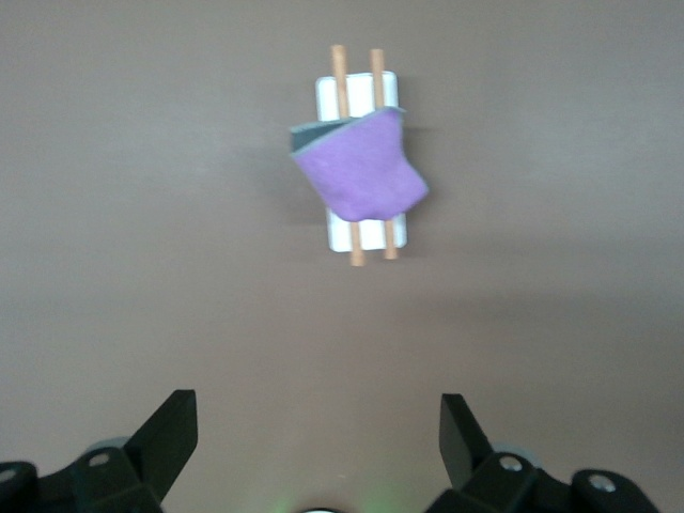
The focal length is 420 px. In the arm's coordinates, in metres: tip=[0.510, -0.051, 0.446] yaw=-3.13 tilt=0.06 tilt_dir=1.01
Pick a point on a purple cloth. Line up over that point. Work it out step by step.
Purple cloth: at (359, 171)
Going straight down, the gripper lands at: (348, 261)
Gap right in the image ≈ 0.018 m
Gap up in the image ≈ 0.119 m
Image right, in the arm's axes = (cos(yaw), sin(yaw)) = (cos(-3.13), sin(-3.13)) = (-1.000, -0.012)
Image up, in the arm's axes = (-sin(yaw), cos(yaw)) = (0.012, -1.000)
Move = gap right · image right + gap up · image up = 0.018 · (-1.000, -0.012) + 0.119 · (0.012, -1.000) = (-0.017, -0.119) m
Goal = tip + move = (0.510, -0.051) + (-0.017, -0.119) = (0.493, -0.170) m
Length of the move = √((-0.017)² + (-0.119)²) = 0.120 m
Lined up to begin with (within 0.02 m)? 0.120 ≥ 0.02, so no
